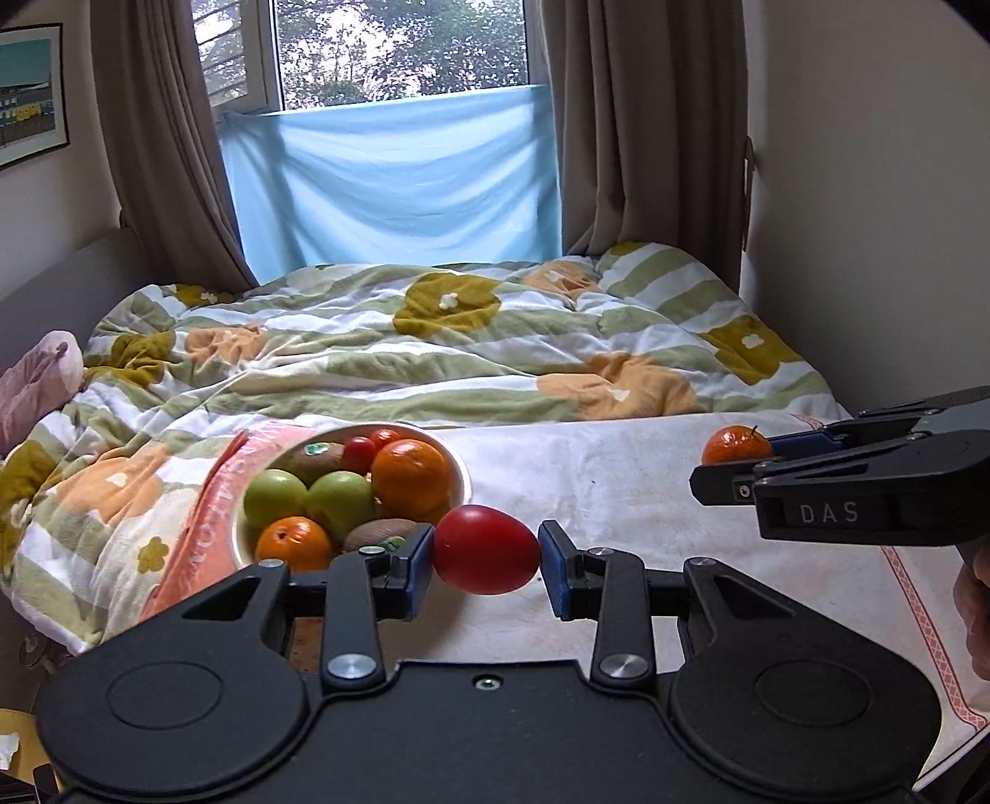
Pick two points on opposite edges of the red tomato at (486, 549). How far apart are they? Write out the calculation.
Physical size ≈ 2.8 cm
Opposite edges: (486, 507), (486, 595)
Size in pixels = 595 - 507 = 88 px
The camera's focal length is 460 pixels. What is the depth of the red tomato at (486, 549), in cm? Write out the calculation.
Distance from the camera = focal length × physical size / size in pixels = 460 × 2.8 / 88 = 14.6 cm
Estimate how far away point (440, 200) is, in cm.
142.6
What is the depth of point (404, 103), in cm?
121.2
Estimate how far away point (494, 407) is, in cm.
77.1
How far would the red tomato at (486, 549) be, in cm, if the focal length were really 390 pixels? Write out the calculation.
Distance from the camera = focal length × physical size / size in pixels = 390 × 2.8 / 88 = 12.4 cm
